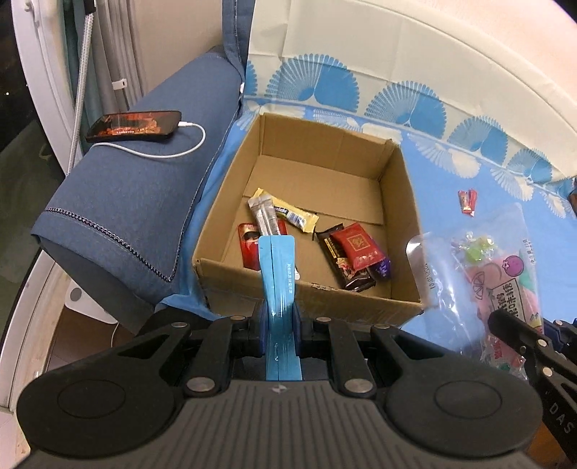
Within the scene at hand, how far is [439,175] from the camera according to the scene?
613 millimetres

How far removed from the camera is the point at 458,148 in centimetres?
70.0

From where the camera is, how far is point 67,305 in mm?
716

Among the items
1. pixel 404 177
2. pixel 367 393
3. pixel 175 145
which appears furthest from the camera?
pixel 404 177

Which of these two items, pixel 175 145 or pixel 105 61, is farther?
pixel 105 61

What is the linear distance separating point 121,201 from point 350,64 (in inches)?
25.60

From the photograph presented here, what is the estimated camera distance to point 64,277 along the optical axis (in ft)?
2.574

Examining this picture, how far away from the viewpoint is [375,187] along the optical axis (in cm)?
51.7

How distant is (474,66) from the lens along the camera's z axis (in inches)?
19.93

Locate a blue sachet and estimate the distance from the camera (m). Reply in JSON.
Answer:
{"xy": [276, 274], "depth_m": 0.156}

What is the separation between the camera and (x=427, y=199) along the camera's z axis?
555 millimetres

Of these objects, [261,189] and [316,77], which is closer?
[261,189]

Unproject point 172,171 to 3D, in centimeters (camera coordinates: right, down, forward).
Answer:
(-15.7, -9.9, 35.4)

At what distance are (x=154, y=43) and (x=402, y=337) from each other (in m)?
1.128

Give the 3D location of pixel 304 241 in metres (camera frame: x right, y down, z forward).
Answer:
(0.036, 0.000, 0.426)

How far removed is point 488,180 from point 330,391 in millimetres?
883

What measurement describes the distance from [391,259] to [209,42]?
35.67 inches

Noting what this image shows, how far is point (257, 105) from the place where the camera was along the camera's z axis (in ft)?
2.274
